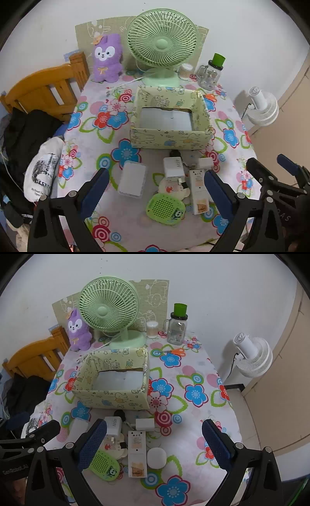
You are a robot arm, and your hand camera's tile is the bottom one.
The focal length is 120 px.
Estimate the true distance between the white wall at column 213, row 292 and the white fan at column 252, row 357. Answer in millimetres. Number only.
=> 427
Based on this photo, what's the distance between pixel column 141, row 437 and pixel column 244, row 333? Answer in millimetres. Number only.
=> 715
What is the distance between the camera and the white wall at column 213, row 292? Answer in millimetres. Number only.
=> 411
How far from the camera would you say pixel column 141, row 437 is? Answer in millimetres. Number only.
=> 273
